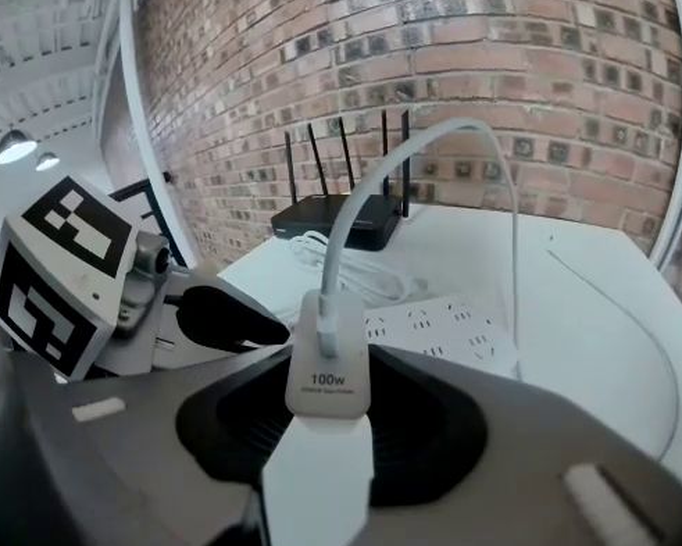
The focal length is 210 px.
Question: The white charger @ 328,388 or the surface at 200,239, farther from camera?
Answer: the surface at 200,239

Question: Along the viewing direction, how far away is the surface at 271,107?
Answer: roughly 51.4cm

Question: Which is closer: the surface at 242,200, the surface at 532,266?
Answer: the surface at 532,266

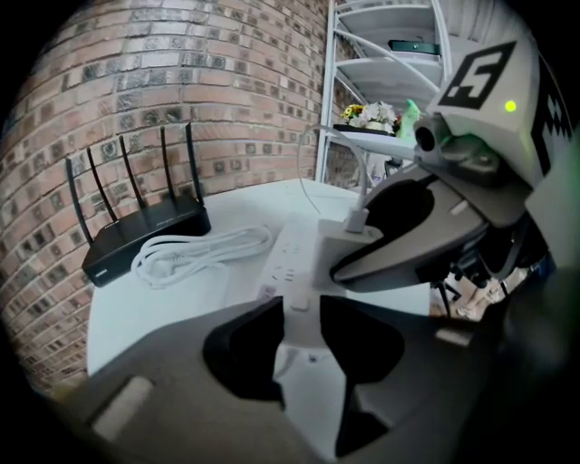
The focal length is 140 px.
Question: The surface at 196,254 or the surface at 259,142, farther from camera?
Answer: the surface at 259,142

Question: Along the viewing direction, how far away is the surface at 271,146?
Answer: roughly 50.7cm

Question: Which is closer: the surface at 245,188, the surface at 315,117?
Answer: the surface at 245,188

